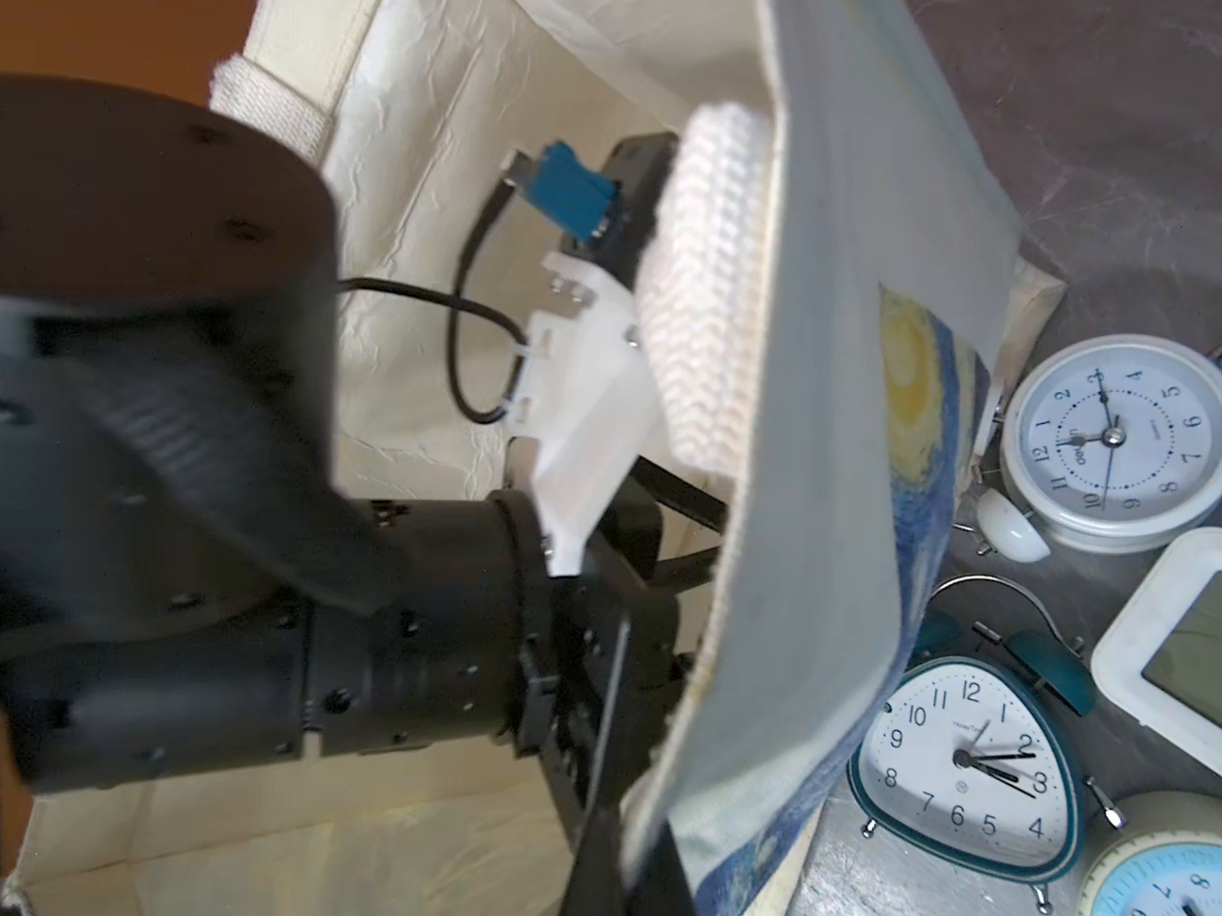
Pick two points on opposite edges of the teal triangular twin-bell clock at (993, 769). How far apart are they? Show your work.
True size ≈ 9.3 cm
Edge pixels: (947, 859), (1060, 640)
Size in pixels = √((1060 - 947)² + (859 - 640)²) = 246 px
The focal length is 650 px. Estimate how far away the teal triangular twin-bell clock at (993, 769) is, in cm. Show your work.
Distance = focal length × true size / size in pixels = 650 × 9.3 / 246 = 24.6 cm
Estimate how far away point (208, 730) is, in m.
0.13
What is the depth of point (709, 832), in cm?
9.8
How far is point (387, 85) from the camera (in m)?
0.20
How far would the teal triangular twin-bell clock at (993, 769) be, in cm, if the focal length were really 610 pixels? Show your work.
Distance = focal length × true size / size in pixels = 610 × 9.3 / 246 = 23.1 cm
